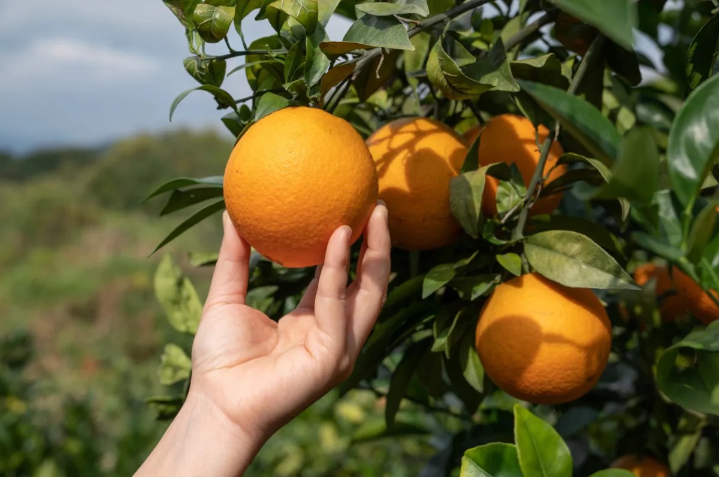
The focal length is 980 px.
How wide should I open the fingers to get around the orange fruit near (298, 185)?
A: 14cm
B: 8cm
B

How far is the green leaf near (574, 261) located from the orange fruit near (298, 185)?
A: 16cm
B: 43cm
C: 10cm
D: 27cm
A

